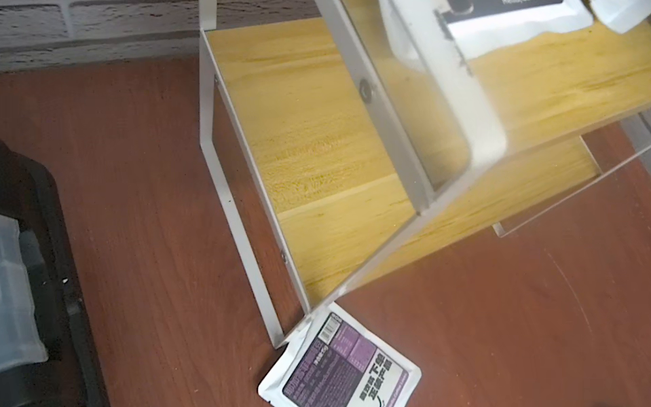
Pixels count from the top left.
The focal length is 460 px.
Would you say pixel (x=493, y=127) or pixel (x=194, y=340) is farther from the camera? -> Pixel (x=194, y=340)
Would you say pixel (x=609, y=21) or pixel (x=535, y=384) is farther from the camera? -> Pixel (x=535, y=384)
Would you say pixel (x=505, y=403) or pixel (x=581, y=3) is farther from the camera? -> Pixel (x=505, y=403)
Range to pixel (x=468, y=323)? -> 478 millimeters
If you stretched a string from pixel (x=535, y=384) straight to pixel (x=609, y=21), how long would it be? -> 403 millimeters
